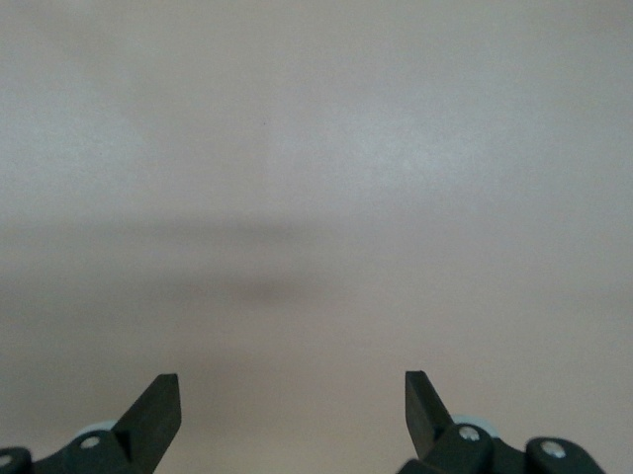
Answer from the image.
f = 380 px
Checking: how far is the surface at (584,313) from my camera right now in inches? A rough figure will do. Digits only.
22
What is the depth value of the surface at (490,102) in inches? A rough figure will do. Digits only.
21
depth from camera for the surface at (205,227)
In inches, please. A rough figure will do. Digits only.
22
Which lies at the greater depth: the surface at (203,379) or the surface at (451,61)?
surface at (203,379)
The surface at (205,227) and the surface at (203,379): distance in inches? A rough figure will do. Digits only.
10
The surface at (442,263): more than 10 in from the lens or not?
yes
